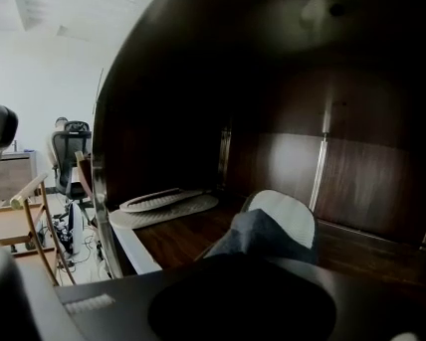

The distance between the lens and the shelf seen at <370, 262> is 13.8 centimetres.
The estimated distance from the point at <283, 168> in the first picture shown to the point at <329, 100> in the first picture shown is 23.9 centimetres.
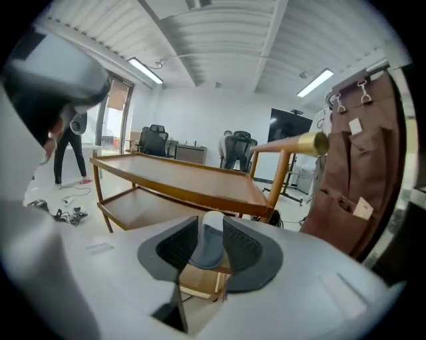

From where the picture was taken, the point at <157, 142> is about 205.8 centimetres away.
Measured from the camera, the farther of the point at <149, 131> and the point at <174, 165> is the point at <149, 131>.
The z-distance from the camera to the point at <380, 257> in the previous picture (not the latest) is 14.2 centimetres.
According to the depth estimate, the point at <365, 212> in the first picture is 24.1 centimetres from the camera.
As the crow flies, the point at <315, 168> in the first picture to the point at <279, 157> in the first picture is 11.9 centimetres.
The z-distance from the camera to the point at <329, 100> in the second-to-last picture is 30.6 centimetres.
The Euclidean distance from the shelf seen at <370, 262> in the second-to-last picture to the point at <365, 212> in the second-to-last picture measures 16.3 centimetres.
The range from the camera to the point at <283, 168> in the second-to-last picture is 41.8 centimetres.
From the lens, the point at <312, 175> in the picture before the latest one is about 34.9 centimetres away.
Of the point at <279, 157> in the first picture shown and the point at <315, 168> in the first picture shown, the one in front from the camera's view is the point at <315, 168> in the first picture shown.
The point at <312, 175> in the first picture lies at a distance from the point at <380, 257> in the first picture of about 26.0 centimetres.
